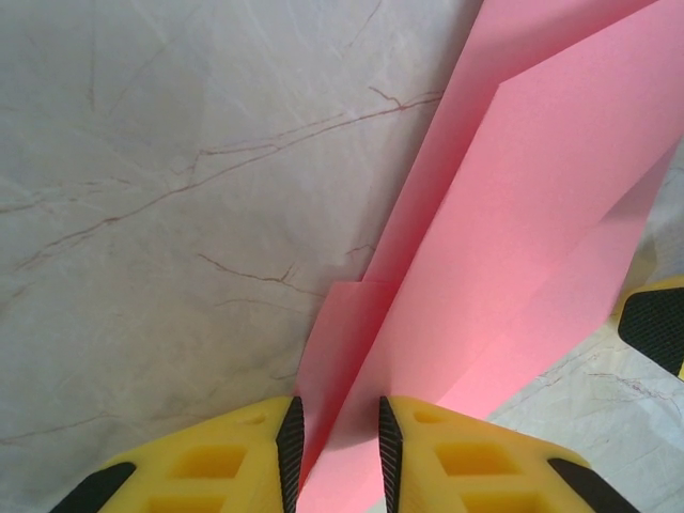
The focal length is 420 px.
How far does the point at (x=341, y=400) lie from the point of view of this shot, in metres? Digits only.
0.097
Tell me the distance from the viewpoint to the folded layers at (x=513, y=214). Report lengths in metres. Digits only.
0.099
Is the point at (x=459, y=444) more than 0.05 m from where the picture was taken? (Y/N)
Y
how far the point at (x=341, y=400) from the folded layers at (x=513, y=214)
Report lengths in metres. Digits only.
0.060
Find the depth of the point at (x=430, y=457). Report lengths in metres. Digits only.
0.064
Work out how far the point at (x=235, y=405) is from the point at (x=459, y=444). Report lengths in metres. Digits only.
0.044
